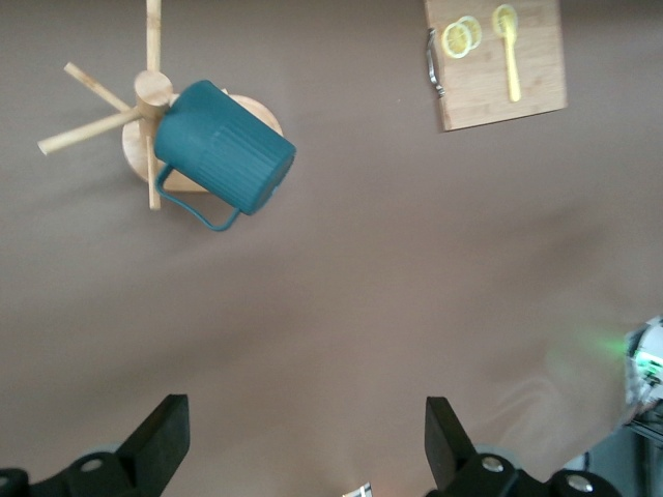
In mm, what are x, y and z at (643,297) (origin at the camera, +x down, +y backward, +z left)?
(122, -1088, -845)

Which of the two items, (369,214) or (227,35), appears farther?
(369,214)

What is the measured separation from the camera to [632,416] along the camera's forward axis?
3.703ft

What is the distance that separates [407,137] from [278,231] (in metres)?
0.289

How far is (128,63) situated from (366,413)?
26.57 inches

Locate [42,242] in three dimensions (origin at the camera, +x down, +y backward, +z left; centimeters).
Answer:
(-1.3, -50.4, 37.0)

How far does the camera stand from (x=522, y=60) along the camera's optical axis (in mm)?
778

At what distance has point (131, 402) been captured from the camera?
57.0 centimetres

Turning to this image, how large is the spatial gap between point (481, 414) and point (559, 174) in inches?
22.03

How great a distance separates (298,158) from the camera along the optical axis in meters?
0.633

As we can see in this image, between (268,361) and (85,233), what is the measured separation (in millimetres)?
325

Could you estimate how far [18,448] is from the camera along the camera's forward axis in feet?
1.700

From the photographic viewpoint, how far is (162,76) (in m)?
0.282

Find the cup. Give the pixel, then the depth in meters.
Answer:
(223, 155), 0.327 meters

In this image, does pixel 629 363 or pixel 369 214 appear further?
pixel 629 363

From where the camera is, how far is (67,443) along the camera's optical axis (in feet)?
1.777

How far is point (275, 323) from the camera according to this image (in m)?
0.647

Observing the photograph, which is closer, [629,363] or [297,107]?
[297,107]
